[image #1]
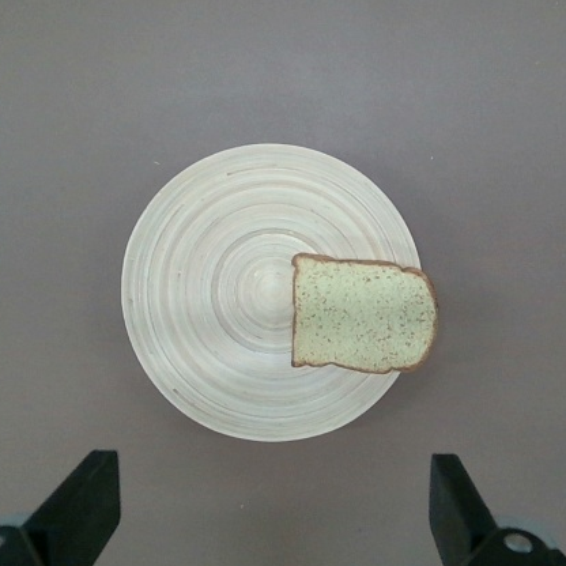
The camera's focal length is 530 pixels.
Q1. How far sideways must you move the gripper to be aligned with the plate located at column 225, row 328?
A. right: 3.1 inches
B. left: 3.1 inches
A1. B. left: 3.1 inches

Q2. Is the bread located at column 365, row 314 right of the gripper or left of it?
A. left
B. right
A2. B. right

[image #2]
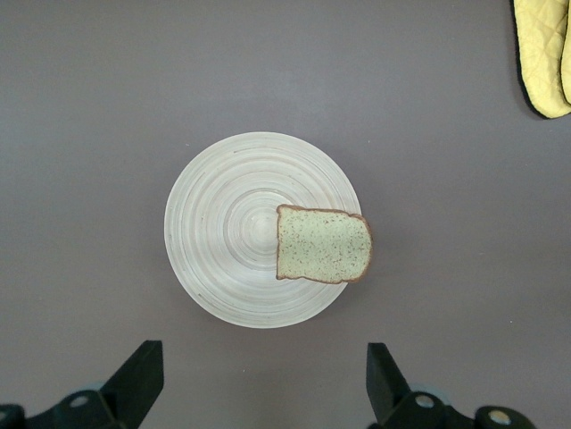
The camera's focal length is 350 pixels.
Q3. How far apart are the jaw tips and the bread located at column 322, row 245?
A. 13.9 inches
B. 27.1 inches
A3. A. 13.9 inches

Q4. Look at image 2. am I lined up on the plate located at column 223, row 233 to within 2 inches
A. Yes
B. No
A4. B. No

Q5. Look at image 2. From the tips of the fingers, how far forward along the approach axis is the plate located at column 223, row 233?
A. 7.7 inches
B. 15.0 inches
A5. B. 15.0 inches

